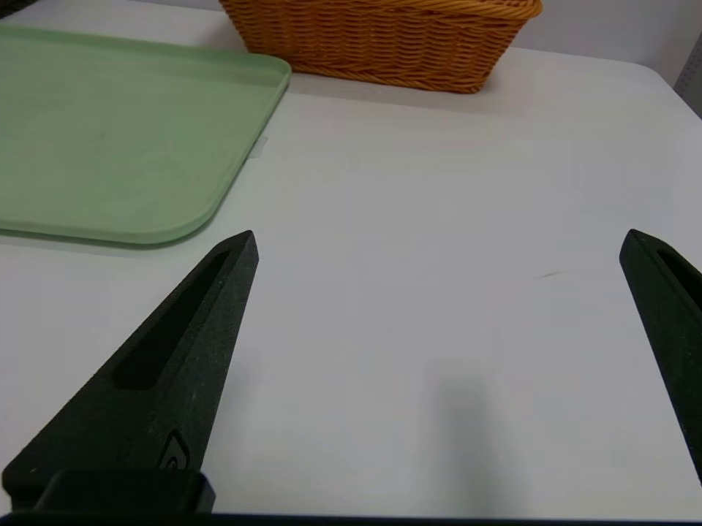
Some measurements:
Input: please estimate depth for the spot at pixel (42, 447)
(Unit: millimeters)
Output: 67 mm.
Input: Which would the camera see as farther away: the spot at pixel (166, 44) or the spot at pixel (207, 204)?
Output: The spot at pixel (166, 44).
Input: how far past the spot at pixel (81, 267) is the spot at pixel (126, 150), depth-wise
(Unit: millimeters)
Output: 79 mm.
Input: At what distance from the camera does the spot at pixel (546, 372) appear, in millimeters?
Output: 213 mm.
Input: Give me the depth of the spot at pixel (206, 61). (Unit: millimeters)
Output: 446 mm.
